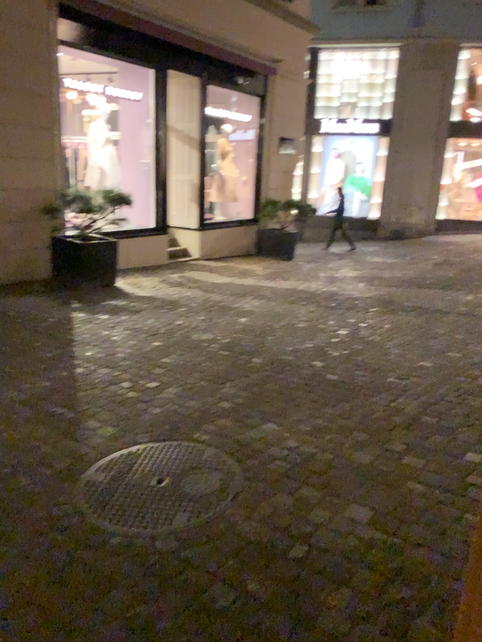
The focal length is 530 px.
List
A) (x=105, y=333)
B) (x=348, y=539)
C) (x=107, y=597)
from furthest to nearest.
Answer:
1. (x=105, y=333)
2. (x=348, y=539)
3. (x=107, y=597)

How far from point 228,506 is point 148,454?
0.56 metres

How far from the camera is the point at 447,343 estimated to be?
4270 millimetres

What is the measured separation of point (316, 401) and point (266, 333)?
1378 mm

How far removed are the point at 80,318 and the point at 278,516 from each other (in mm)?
3240

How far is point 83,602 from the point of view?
63.6 inches

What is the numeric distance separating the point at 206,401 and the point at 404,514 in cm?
136

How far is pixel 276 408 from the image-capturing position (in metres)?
2.99

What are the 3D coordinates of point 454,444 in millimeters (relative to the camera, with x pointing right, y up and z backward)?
(1064, -646, -2627)

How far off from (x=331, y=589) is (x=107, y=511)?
89cm

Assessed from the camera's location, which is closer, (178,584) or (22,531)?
(178,584)

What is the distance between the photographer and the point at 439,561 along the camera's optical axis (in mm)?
1778

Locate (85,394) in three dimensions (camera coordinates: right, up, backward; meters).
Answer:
(-0.92, -0.48, -3.15)

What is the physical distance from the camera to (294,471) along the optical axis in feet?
7.59

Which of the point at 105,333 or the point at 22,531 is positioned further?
the point at 105,333

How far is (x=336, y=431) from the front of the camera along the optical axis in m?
2.72

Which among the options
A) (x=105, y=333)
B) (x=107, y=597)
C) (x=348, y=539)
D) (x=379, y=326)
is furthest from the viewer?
(x=379, y=326)

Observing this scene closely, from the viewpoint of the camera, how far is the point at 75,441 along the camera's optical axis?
257cm

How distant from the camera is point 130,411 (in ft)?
9.57

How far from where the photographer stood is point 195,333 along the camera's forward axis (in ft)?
14.4

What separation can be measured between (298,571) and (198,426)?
1132 mm

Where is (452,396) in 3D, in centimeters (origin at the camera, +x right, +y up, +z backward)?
(130, -50, -324)
